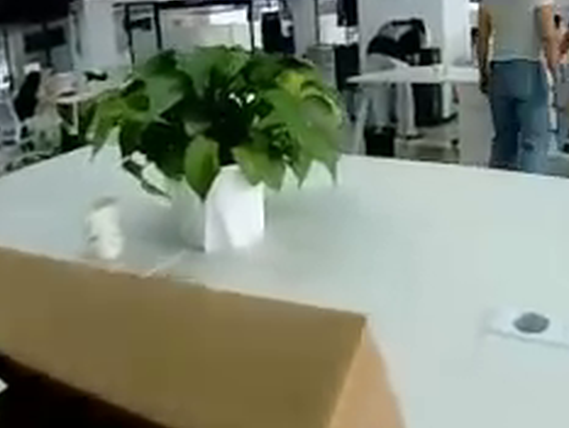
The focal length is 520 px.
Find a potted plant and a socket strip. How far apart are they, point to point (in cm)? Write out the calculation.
Potted plant: pixel (221, 121), depth ≈ 63.7 cm
Socket strip: pixel (521, 324), depth ≈ 51.9 cm
Difference across the image ≈ 42.2 cm
Depth difference = 63.7 − 51.9 = 11.8 cm
Straight-line distance = √(difference across the image² + depth difference²) = √(42.2² + 11.8²) = 43.8 cm
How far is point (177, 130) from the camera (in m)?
0.627
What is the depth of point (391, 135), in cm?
406.5
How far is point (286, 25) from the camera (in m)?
5.890
